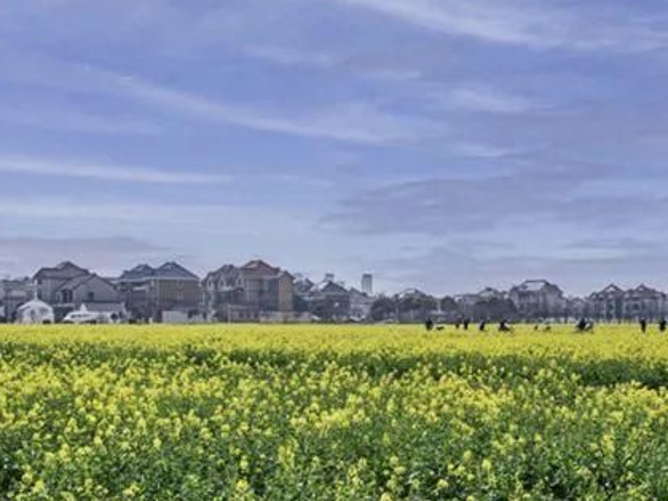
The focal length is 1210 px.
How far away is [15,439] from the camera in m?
14.0

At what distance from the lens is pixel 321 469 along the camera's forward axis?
12.1 m

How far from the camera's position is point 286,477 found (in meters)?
11.1

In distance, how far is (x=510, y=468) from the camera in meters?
11.9

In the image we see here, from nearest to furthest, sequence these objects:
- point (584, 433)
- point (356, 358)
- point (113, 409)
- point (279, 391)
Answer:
point (584, 433)
point (113, 409)
point (279, 391)
point (356, 358)

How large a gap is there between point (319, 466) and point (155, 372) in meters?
10.2

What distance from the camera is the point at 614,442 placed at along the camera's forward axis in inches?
483

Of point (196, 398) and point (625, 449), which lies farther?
point (196, 398)

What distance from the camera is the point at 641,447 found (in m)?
12.1

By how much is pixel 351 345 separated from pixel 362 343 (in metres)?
0.96

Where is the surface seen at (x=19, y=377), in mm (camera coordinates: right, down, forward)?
(-5377, 2183, 20874)

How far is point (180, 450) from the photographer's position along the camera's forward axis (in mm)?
12626

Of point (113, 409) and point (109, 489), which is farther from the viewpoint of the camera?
point (113, 409)

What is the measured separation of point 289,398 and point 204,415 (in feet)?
6.50

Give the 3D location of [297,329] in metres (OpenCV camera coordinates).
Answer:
(-1.48, 3.25, 49.44)

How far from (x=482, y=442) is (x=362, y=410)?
8.52 ft

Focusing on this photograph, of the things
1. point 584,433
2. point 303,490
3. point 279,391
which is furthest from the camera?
point 279,391

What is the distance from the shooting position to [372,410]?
607 inches

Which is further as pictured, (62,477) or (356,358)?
(356,358)

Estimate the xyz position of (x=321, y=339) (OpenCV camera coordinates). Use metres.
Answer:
(-0.36, 2.59, 35.07)

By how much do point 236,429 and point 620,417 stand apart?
176 inches

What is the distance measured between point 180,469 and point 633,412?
5.85m

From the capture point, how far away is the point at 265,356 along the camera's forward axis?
28.6 m
